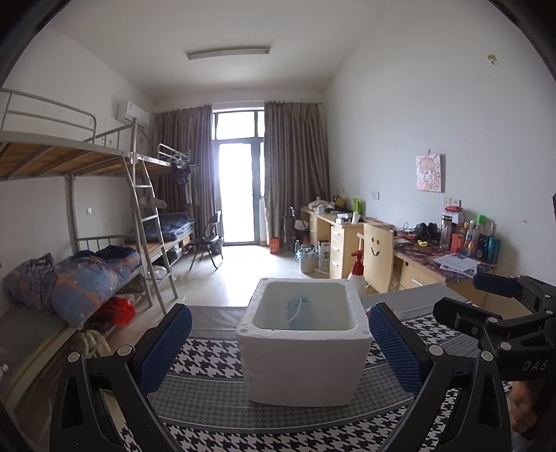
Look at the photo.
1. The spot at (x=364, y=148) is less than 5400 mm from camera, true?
yes
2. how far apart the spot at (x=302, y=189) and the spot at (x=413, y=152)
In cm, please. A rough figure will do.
about 243 cm
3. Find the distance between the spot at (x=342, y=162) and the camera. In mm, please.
about 3099 mm
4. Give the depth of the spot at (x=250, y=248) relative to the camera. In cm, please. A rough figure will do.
about 381 cm
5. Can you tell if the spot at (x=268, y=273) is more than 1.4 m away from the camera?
yes
